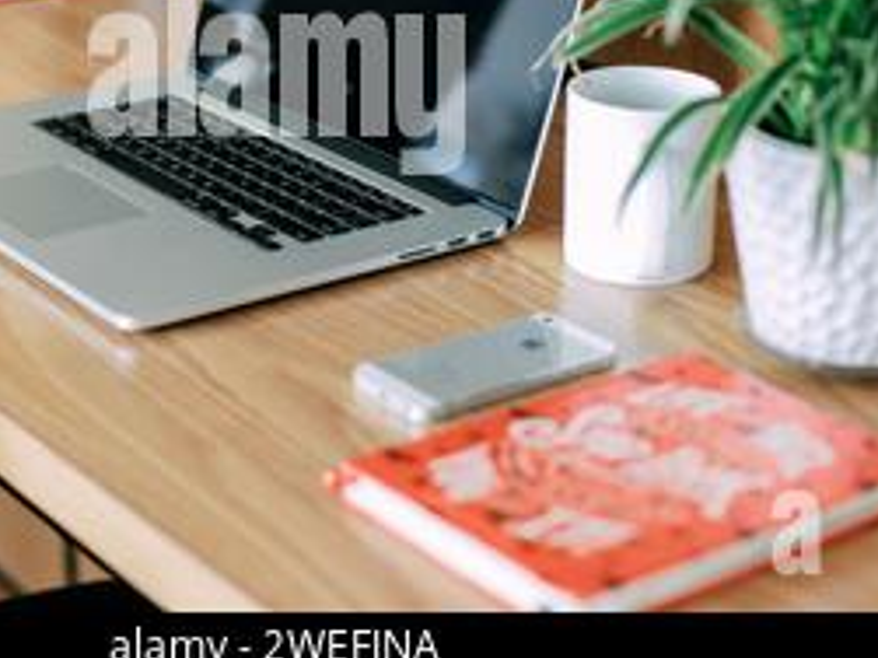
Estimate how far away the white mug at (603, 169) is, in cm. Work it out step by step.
Opposite edges: (640, 66), (640, 286)
True size across the line of sight ≈ 12.3 cm
Size in pixels = 286 − 66 = 220 px
Focal length ≈ 2120 px
Depth = focal length × true size / size in pixels = 2120 × 12.3 / 220 = 118.5 cm
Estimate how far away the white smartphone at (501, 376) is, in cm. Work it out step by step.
Opposite edges: (364, 404), (602, 336)
True size across the line of sight ≈ 12.4 cm
Size in pixels = √((602 − 364)² + (404 − 336)²) = 248 px
Depth = focal length × true size / size in pixels = 2120 × 12.4 / 248 = 106.0 cm
